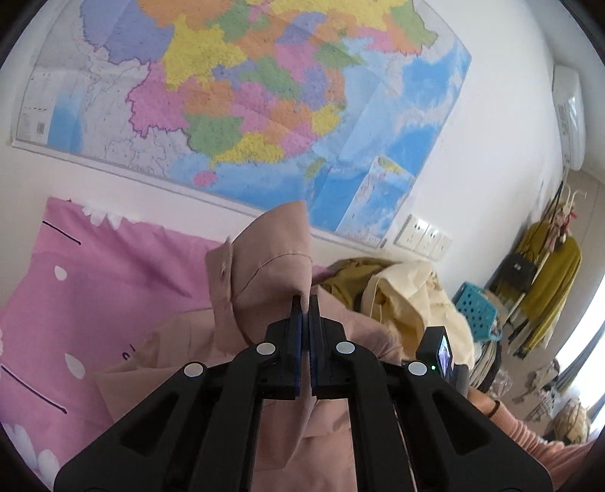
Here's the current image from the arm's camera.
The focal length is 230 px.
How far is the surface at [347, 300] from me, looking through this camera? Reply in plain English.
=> The surface at [347, 300] appears at a camera distance of 0.422 metres.
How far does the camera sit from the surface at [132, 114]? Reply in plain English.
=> In camera coordinates, the surface at [132, 114] has a depth of 0.288 metres.
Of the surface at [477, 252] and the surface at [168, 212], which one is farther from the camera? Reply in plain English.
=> When the surface at [168, 212] and the surface at [477, 252] are compared by camera distance, the farther is the surface at [477, 252].
